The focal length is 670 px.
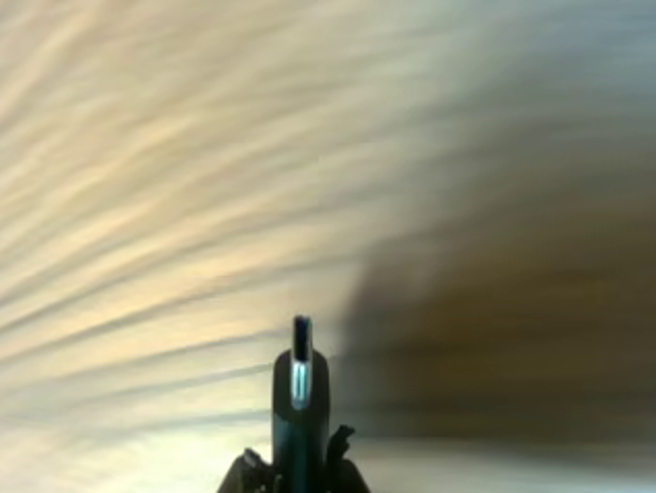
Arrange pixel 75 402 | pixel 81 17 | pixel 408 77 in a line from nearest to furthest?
pixel 408 77, pixel 81 17, pixel 75 402

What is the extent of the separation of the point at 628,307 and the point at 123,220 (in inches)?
3.01

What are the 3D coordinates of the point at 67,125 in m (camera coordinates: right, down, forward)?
(-0.042, -0.020, 0.108)

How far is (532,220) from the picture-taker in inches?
2.98

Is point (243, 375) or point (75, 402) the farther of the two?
point (75, 402)

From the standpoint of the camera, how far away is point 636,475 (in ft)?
0.27

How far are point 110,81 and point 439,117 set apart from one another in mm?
51

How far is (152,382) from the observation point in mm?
124

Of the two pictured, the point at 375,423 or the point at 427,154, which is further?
the point at 375,423

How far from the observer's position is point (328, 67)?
0.264 feet

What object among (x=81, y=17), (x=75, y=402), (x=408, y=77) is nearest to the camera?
(x=408, y=77)

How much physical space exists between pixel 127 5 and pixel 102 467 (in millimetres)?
101

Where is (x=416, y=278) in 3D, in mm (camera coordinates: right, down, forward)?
(11, 4, 86)

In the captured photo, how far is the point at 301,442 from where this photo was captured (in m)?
0.08

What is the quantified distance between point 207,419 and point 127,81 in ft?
0.20

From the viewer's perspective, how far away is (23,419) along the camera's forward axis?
0.513ft

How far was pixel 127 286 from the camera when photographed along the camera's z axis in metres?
0.12

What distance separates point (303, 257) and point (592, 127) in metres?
0.04

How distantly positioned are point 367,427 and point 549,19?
6.3 cm

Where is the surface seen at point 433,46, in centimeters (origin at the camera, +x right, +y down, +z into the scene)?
(1.1, -2.2, 7.3)

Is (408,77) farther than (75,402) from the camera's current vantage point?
No

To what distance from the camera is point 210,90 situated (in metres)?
0.09

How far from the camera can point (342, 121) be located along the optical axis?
8.2cm
